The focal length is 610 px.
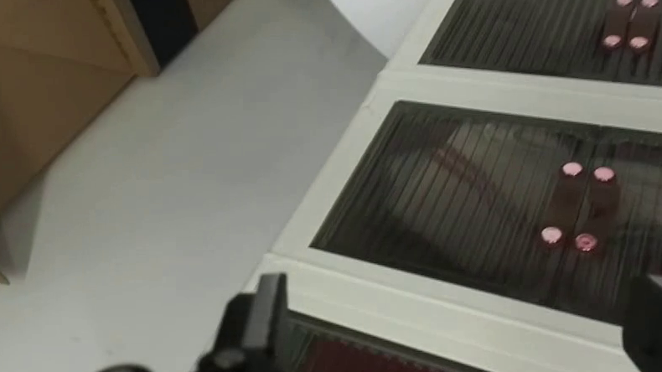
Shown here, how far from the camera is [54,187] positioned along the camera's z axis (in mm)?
1238

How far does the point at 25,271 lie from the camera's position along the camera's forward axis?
3.588 ft

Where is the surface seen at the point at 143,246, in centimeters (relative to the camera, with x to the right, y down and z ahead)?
(-32.1, 10.5, 105.3)

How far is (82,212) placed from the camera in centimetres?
116.2

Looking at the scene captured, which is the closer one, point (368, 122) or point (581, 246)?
point (581, 246)

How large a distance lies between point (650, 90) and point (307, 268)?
0.345 m

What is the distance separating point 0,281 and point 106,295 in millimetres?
229

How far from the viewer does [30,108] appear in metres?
1.222

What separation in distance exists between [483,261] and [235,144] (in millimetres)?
774

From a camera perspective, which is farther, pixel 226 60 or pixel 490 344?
pixel 226 60

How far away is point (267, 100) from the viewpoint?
1.241 metres

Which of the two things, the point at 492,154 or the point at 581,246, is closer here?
the point at 581,246

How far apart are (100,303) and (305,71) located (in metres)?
0.606

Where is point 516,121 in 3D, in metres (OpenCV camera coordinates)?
(0.173, -0.060, 0.579)

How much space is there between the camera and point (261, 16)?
4.856ft

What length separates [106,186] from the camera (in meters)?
1.193

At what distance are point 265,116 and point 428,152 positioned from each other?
675 mm

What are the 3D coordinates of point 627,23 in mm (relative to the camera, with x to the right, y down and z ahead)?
(306, -168, 647)

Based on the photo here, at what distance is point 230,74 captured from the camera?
1.340m

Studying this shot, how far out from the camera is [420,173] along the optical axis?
22.24 inches

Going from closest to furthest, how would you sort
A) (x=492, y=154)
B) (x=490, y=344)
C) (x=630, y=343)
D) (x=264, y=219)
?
(x=630, y=343)
(x=490, y=344)
(x=492, y=154)
(x=264, y=219)

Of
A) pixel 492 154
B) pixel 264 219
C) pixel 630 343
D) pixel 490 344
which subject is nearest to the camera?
pixel 630 343

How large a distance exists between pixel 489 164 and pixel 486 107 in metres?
0.079
